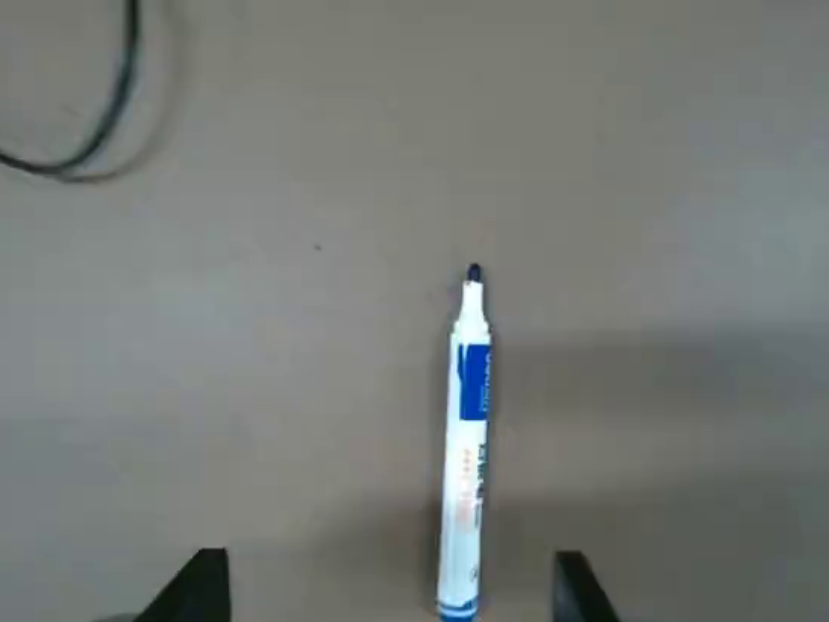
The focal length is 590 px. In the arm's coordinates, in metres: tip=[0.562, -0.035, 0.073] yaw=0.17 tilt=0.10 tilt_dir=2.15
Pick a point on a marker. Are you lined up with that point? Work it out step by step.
Marker: at (462, 457)
Where the gripper would land: (415, 495)
Offset right in the image ≈ 0.018 m
Offset up in the image ≈ 0.016 m
Image right, in the arm's axes = (cos(yaw), sin(yaw)) = (cos(0.17), sin(0.17)) = (0.986, 0.169)
Image up, in the arm's axes = (-sin(yaw), cos(yaw)) = (-0.169, 0.986)
Move = offset right · image right + offset up · image up = 0.018 · (0.986, 0.169) + 0.016 · (-0.169, 0.986) = (0.015, 0.019) m
New position = tip + move = (0.562, -0.035) + (0.015, 0.019) = (0.577, -0.016) m
Length of the move = √(0.015² + 0.019²) = 0.024 m
Lined up (within 0.02 m)? 0.024 ≥ 0.02, so no
